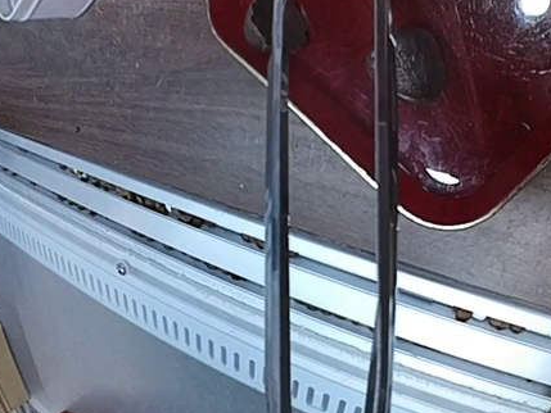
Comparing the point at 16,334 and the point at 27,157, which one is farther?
the point at 16,334

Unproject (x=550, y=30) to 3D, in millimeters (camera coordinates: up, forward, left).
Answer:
(70, 137, -106)

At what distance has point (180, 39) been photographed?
0.233 m

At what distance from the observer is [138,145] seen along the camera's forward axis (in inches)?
10.88

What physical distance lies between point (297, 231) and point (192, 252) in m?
0.083

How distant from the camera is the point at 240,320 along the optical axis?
10.69 inches

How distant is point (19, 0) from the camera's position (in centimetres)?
21.5

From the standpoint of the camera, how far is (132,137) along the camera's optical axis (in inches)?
10.88

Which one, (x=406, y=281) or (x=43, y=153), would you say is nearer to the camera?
(x=406, y=281)

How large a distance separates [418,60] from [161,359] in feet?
0.974

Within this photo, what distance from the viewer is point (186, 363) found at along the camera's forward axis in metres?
0.319

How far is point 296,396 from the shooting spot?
0.270m

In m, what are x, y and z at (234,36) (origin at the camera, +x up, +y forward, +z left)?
(0.080, 0.195, 0.020)

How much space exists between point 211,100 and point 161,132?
1.81 inches

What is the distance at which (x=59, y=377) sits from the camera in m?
0.490

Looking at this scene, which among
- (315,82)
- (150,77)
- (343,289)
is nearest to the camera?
(315,82)

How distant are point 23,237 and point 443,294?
407 mm

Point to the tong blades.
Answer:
[278,162]
